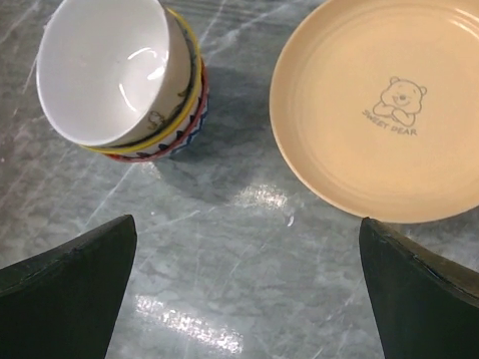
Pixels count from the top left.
> Bucketing x into two bins where bin 0 is the right half, which does the top plate seen at <410, 97> fall in, column 0 or column 1?
column 0
> Drag the cream bowl seen at <114, 62> horizontally toward the nearest side edge of the frame. Which of its sides is at the back, right or left?
right
